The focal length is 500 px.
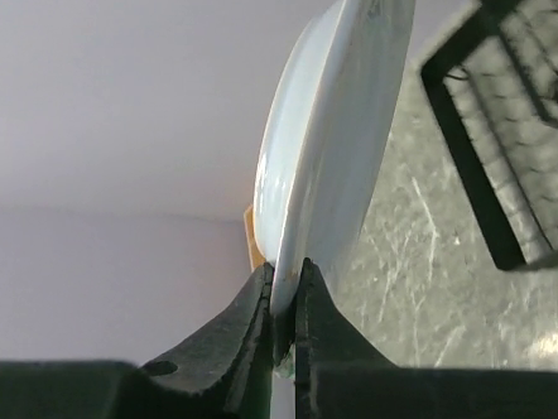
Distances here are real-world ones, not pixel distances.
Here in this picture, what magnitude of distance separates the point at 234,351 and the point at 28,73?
0.717m

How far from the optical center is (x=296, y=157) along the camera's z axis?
0.133 meters

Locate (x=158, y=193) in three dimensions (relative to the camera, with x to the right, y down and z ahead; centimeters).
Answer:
(-24.2, -3.2, 101.7)

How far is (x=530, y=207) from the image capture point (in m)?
0.531

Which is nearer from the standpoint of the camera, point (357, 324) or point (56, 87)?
point (56, 87)

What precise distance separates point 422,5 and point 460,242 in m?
0.320

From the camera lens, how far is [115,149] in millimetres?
863

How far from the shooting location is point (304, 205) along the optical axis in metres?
0.129

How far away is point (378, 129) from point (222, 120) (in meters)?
0.669

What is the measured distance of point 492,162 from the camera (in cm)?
57.6

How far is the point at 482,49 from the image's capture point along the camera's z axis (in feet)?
1.965

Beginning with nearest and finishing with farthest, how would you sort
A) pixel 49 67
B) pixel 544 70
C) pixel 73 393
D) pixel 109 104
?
1. pixel 73 393
2. pixel 544 70
3. pixel 49 67
4. pixel 109 104

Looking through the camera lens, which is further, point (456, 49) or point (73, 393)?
point (456, 49)

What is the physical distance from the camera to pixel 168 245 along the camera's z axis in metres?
1.078

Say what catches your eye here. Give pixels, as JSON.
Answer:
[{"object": "pale plate", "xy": [333, 141]}]

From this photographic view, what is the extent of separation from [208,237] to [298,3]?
0.623 metres

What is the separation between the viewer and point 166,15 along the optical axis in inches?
24.70

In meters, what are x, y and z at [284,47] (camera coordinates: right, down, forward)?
(0.009, -0.227, 0.698)
